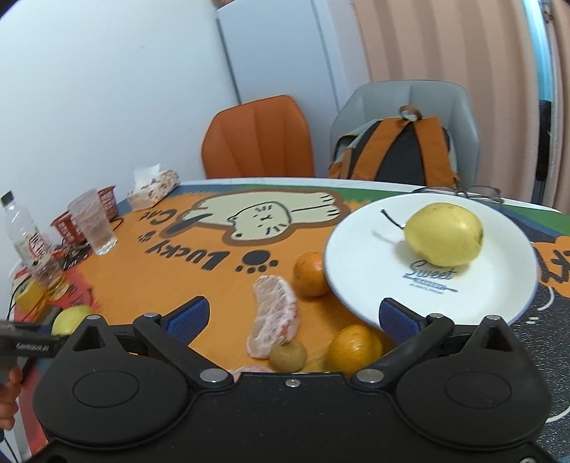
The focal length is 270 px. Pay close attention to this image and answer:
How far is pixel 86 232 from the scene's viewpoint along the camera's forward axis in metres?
0.419

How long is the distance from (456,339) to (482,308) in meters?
0.147

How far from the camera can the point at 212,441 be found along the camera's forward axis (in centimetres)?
3.6

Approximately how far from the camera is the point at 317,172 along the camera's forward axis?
1147 millimetres

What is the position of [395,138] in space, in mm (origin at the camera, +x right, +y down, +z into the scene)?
(269, -253, 626)

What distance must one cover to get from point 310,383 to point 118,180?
3.223ft

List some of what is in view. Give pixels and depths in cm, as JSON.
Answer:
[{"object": "white plate", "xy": [356, 256], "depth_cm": 25.6}, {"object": "backpack", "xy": [398, 150], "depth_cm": 60.9}, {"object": "peeled citrus segment", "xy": [274, 316], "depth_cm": 21.8}, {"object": "small brownish fruit", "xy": [288, 354], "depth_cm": 18.0}]

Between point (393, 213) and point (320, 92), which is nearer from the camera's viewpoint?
point (393, 213)

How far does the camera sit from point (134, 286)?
0.335m

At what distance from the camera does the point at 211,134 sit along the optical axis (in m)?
1.060

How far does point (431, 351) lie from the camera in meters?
0.067

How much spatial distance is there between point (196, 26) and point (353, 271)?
1276 mm

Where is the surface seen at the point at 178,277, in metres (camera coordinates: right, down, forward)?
(-0.154, 0.057, 0.331)

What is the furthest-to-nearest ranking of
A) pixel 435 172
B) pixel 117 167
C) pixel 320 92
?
pixel 320 92 > pixel 117 167 > pixel 435 172

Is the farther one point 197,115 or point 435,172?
point 197,115

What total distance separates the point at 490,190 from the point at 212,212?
47.4 cm

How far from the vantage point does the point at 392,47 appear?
1.049 meters

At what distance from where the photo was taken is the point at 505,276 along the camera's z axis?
0.598 feet
